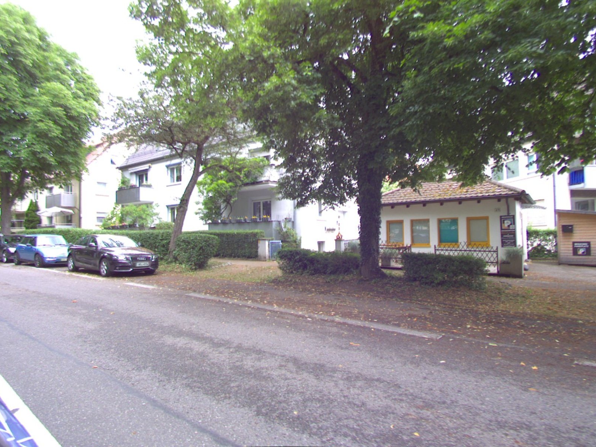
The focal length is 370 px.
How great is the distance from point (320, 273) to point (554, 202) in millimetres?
16074

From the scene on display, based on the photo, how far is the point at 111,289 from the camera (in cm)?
964

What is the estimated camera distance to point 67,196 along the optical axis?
1365 inches

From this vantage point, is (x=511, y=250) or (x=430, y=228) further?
(x=430, y=228)

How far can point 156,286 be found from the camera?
1008 cm

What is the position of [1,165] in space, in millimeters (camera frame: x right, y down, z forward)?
(-18315, -3470, 22508)

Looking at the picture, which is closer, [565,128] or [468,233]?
[565,128]

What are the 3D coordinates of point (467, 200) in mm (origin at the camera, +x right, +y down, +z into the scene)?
(6781, -909, 15051)

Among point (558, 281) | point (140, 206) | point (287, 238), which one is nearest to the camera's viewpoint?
point (558, 281)

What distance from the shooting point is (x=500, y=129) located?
32.1 ft

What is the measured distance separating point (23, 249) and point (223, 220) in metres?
9.41

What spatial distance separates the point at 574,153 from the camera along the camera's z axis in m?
10.0

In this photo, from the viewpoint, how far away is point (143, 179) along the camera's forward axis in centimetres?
2908

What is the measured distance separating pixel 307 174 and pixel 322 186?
1.40m

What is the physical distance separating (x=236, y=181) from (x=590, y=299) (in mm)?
16355

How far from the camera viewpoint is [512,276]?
12.1 meters

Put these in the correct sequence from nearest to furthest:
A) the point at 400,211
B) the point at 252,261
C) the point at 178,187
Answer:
1. the point at 400,211
2. the point at 252,261
3. the point at 178,187

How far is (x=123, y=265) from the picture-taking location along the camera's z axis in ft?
39.6

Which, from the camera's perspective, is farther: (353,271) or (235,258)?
(235,258)

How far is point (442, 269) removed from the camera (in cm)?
882

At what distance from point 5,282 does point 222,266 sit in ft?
23.3

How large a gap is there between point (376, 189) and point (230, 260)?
11.0m

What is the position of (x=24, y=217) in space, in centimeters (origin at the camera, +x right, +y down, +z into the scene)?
(-3205, -69, 4272)
